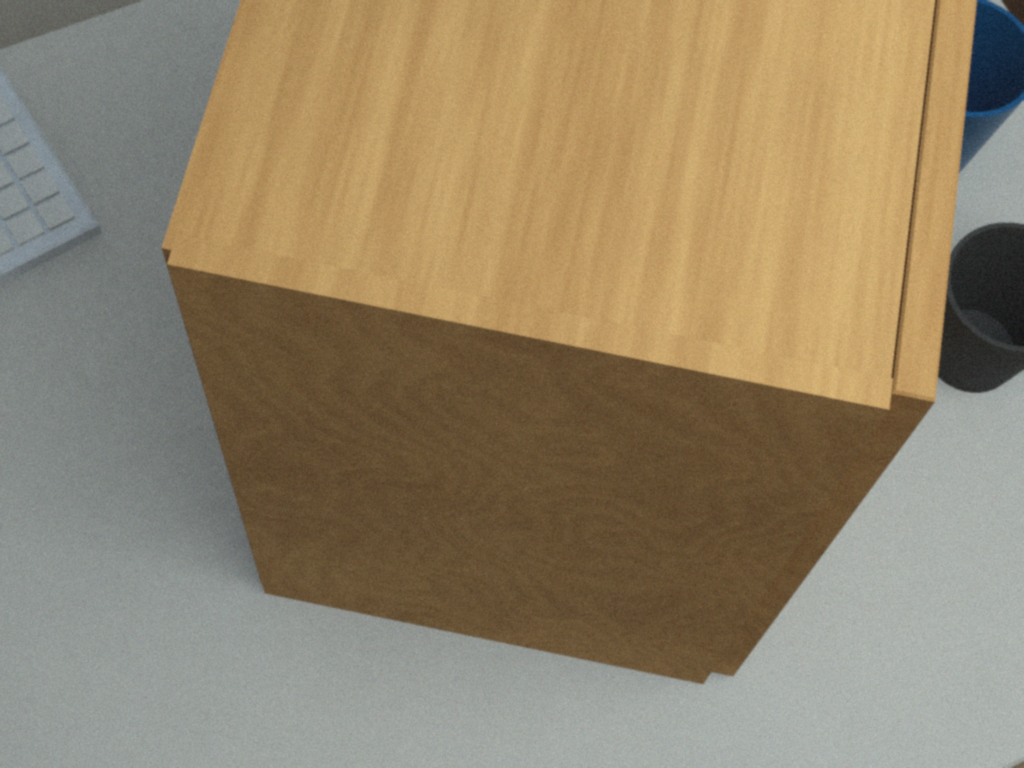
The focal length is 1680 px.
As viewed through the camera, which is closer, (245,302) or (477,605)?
(245,302)

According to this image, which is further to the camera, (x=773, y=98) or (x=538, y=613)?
(x=538, y=613)

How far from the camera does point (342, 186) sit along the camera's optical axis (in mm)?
556

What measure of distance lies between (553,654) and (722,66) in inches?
15.57

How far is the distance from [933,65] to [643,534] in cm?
22.0

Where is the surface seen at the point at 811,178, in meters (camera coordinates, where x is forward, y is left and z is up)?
(0.567, -0.101, 0.069)

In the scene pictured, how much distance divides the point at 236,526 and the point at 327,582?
3.25 inches

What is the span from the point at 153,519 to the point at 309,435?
0.273m

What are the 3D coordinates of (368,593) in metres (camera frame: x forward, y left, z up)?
(0.849, 0.072, -0.106)

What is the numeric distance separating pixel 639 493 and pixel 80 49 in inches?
21.28

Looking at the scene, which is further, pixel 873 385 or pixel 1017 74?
pixel 1017 74

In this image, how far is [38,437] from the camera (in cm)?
91.6

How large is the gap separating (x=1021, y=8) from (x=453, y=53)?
1.118m

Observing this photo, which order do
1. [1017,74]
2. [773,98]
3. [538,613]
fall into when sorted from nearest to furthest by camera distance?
[773,98]
[538,613]
[1017,74]

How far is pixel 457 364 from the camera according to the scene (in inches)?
22.38

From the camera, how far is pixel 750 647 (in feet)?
2.710

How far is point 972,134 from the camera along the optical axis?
0.927 meters

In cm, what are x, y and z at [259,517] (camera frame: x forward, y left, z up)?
(76.9, 11.5, -6.1)

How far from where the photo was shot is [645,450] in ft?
1.985

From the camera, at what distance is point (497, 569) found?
769 millimetres

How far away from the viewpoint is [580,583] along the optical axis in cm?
76.4

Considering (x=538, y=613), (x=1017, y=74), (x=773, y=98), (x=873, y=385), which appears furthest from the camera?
(x=1017, y=74)

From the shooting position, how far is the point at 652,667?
0.871m
